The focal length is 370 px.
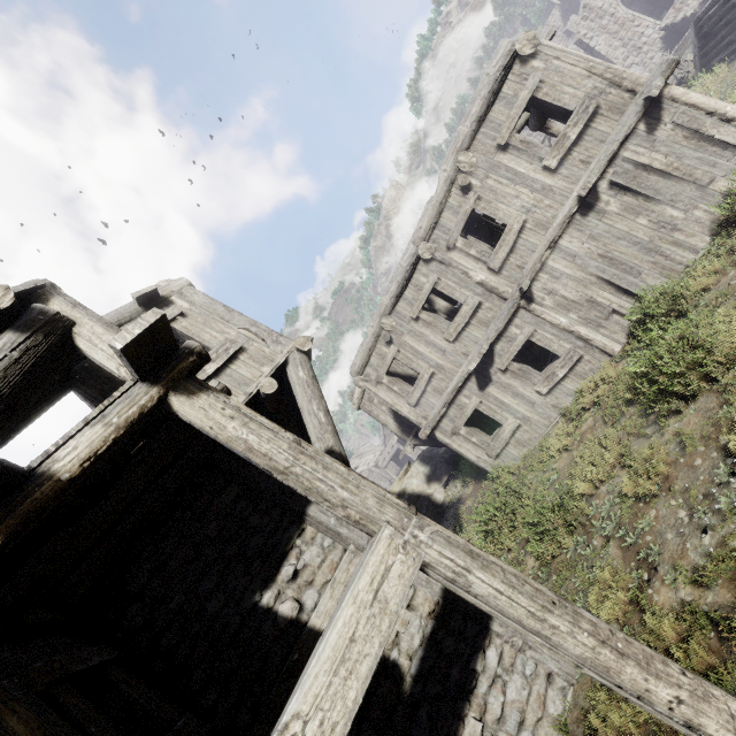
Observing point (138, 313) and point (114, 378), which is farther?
point (138, 313)

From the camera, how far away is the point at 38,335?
11.5 ft

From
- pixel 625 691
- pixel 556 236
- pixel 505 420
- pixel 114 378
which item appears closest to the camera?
pixel 625 691

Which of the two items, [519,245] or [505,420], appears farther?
[505,420]

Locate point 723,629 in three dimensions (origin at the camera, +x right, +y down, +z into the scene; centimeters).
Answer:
(334, 246, 346)

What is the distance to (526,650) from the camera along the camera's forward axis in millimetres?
4742

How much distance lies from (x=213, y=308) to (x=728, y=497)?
7837 mm

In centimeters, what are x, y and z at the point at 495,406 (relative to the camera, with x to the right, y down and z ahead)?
(354, 107, 1025)

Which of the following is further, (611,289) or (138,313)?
(611,289)

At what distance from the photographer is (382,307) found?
10531 millimetres

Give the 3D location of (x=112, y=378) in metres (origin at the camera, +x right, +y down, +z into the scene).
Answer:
(-3.92, 0.17, 5.64)

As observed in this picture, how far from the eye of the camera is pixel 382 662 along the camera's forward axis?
14.6ft

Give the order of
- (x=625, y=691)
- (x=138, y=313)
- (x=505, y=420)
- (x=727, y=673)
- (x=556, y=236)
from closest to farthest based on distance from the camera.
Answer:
(x=625, y=691) → (x=727, y=673) → (x=138, y=313) → (x=556, y=236) → (x=505, y=420)

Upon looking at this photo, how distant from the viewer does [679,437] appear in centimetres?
533

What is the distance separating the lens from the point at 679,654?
140 inches

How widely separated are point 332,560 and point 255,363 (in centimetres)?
344

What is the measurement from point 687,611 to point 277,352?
20.9 ft

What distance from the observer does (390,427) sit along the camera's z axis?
14.4 m

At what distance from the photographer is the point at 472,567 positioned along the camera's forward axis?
3.05 m

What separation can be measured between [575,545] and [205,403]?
6.20 metres

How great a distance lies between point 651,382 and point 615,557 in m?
3.16

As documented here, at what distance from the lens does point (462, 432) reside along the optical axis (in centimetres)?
1080

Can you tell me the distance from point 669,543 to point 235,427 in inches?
209
